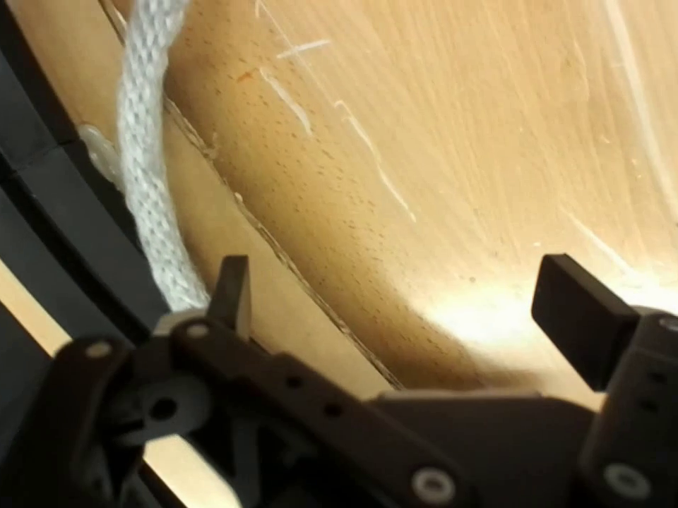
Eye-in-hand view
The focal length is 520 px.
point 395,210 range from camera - 0.29m
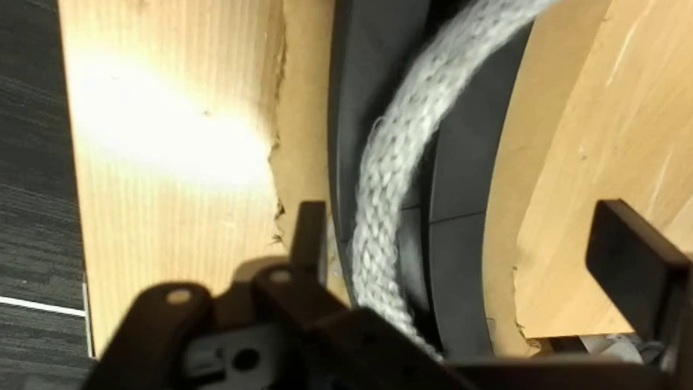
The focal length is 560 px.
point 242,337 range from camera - 0.11m
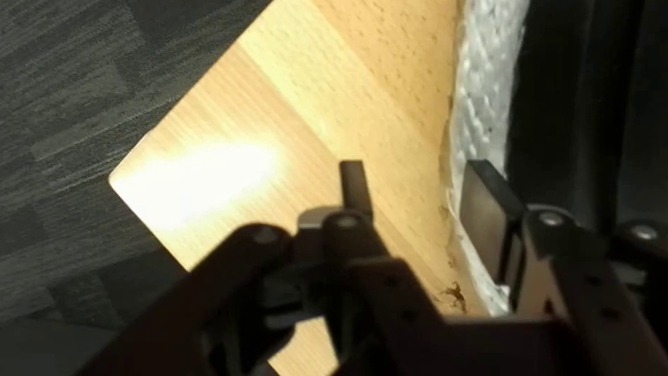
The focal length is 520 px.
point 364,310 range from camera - 0.09m
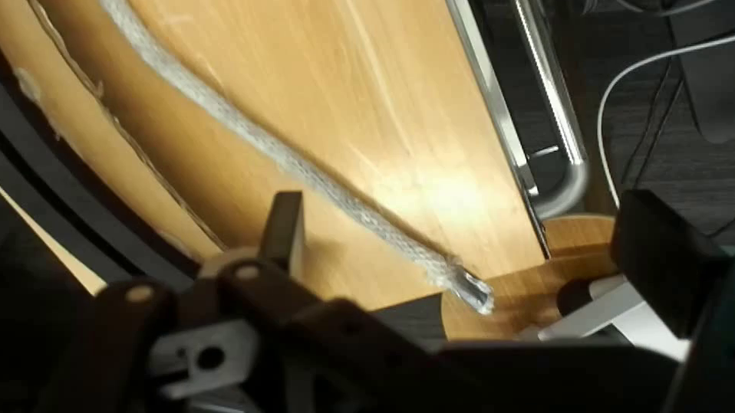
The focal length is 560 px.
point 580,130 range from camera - 0.48m
